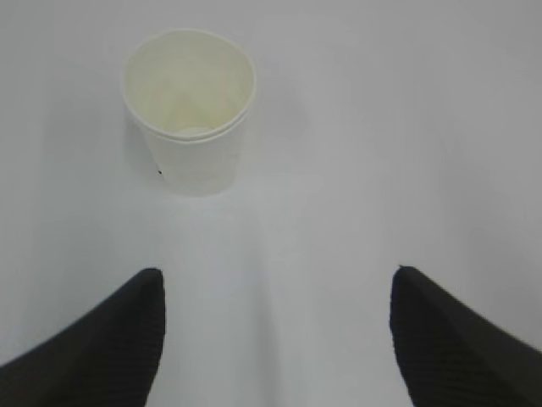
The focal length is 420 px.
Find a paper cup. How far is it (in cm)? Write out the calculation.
Location: (189, 80)
Edges: (165, 179), (202, 31)
Size in pixels = √((202 - 165)² + (179 - 31)²) = 153 px
Actual size ≈ 9.2 cm
Distance = focal length · actual size / size in pixels = 420 · 9.2 / 153 = 25.3 cm
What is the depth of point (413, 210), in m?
0.291
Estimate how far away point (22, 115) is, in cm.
29.5
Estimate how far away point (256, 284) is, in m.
0.256
